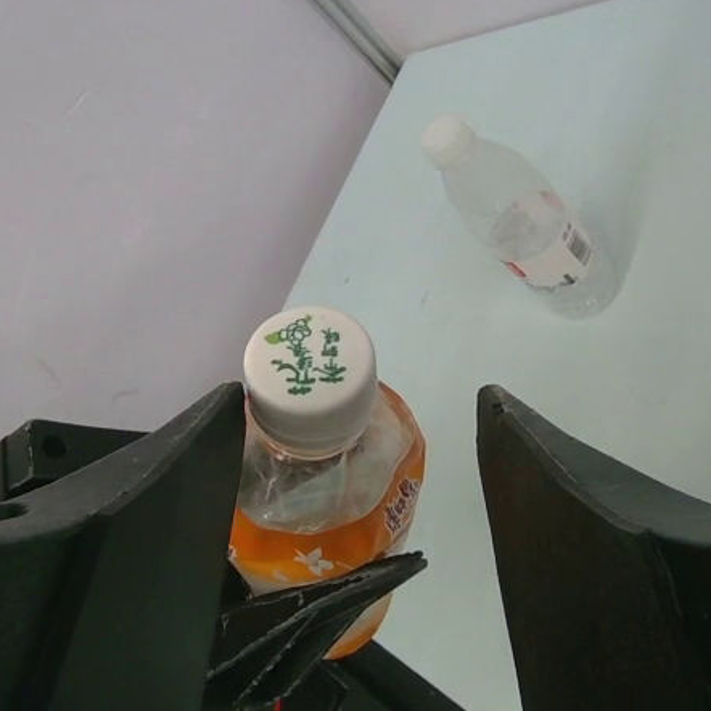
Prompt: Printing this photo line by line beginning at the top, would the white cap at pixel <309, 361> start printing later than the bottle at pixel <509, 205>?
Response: yes

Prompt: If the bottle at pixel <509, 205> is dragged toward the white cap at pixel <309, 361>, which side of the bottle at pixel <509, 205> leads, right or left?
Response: left

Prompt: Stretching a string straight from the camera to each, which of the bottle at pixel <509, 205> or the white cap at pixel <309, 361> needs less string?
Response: the white cap

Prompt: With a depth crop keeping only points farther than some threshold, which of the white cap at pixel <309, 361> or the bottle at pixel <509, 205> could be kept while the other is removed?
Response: the bottle

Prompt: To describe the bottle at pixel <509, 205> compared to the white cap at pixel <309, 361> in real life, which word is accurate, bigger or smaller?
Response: bigger

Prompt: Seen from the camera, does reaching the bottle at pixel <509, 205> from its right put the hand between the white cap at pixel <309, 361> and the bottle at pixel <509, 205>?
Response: no

